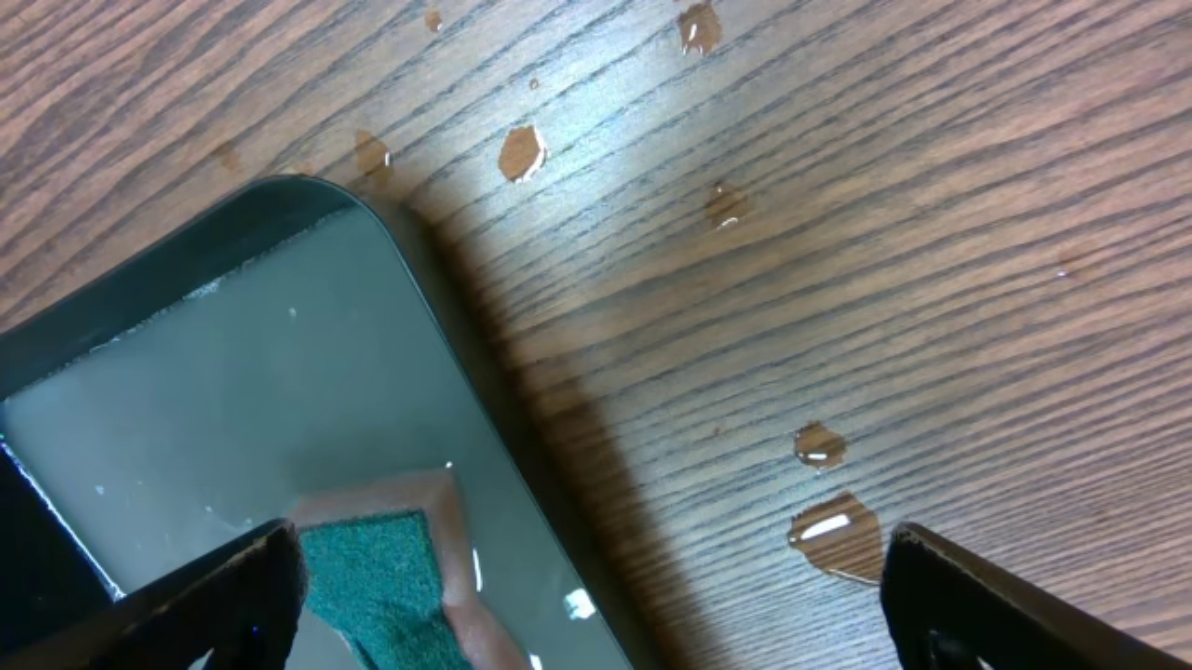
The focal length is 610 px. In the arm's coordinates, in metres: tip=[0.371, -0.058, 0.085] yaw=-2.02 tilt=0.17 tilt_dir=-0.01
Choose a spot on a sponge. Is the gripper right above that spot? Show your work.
Sponge: pixel (373, 577)
Spot straight below the gripper: (614, 366)
Error right in the image ≈ -0.073 m
Error up in the image ≈ -0.065 m
Image right, in the arm's axes = (cos(yaw), sin(yaw)) = (cos(-2.02), sin(-2.02)) = (-0.434, -0.901)
Image up, in the arm's axes = (-sin(yaw), cos(yaw)) = (0.901, -0.434)
Move = error right × image right + error up × image up = -0.073 × (-0.434, -0.901) + (-0.065) × (0.901, -0.434) = (-0.027, 0.094) m
Target = tip + move = (0.371, -0.058) + (-0.027, 0.094) = (0.344, 0.036) m
Distance to move = √((-0.027)² + 0.094²) = 0.098 m
Lined up (within 0.02 m)? 0.098 ≥ 0.02, so no
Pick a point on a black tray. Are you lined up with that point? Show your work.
Black tray: pixel (222, 373)
Spot straight below the gripper: (614, 366)
Error right in the image ≈ -0.126 m
Error up in the image ≈ -0.006 m
Image right, in the arm's axes = (cos(yaw), sin(yaw)) = (cos(-2.02), sin(-2.02)) = (-0.434, -0.901)
Image up, in the arm's axes = (-sin(yaw), cos(yaw)) = (0.901, -0.434)
Move = error right × image right + error up × image up = -0.126 × (-0.434, -0.901) + (-0.006) × (0.901, -0.434) = (0.049, 0.116) m
Target = tip + move = (0.371, -0.058) + (0.049, 0.116) = (0.420, 0.058) m
Distance to move = √(0.049² + 0.116²) = 0.126 m
Lined up (within 0.02 m)? 0.126 ≥ 0.02, so no
